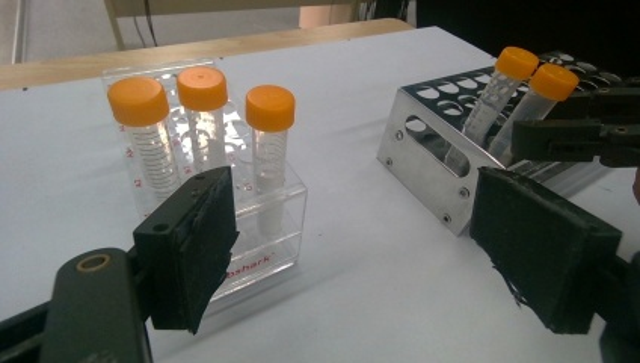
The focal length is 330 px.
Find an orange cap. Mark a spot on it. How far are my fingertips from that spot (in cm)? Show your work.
Where the fingertips would meet: pixel (349, 200), depth ≈ 11.2 cm
Orange cap: pixel (203, 96), depth ≈ 13.7 cm
Forward = object depth - fingertip depth = 13.7 - 11.2 = 2.5 cm
Right of the fingertips ≈ -5.9 cm
Down from the fingertips ≈ -4.2 cm
Total distance = √(forward² + right² + down²) = √(2.5² + (-5.9)² + (-4.2)²) = 7.7 cm
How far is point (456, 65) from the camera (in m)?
0.47
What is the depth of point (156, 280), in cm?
6.6
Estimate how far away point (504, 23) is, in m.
1.04
